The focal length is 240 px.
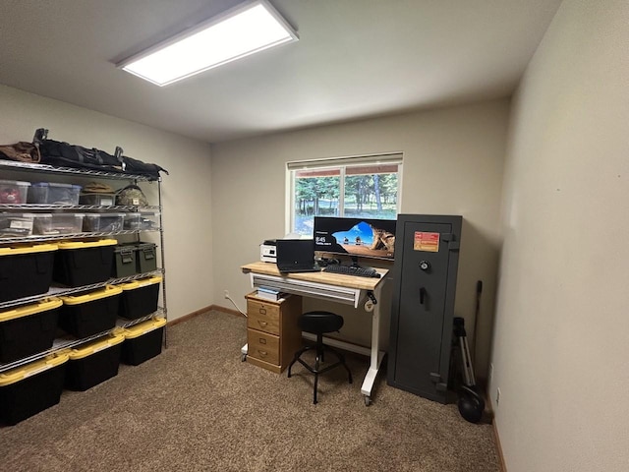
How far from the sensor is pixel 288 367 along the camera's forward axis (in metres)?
2.44

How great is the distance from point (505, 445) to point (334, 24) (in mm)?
2545

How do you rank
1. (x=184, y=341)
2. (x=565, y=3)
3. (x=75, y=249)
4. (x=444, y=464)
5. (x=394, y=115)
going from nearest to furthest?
(x=565, y=3) → (x=444, y=464) → (x=75, y=249) → (x=394, y=115) → (x=184, y=341)

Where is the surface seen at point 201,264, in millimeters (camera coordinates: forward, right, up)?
(3658, -1682, -419)

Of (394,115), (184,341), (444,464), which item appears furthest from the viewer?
(184,341)

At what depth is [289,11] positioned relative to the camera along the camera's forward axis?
1.16 meters

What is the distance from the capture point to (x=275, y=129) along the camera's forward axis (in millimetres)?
2928

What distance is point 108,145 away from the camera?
2.57 m

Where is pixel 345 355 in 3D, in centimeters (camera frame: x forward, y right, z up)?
(267, 34, -130)

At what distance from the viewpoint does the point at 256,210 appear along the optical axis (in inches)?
132

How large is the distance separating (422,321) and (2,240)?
314cm

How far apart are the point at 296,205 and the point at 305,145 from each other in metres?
0.74

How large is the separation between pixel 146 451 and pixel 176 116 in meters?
2.83

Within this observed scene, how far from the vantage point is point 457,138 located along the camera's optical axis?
2.19 m

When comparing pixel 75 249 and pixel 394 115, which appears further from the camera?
pixel 394 115

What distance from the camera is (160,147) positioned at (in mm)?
3027

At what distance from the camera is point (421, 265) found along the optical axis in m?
2.01

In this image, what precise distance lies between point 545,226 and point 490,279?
123 cm

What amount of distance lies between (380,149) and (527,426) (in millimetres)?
2258

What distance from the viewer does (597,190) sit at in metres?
0.75

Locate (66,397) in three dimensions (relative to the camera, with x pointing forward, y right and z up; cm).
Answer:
(199, -201, -131)

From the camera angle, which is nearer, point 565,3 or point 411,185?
point 565,3
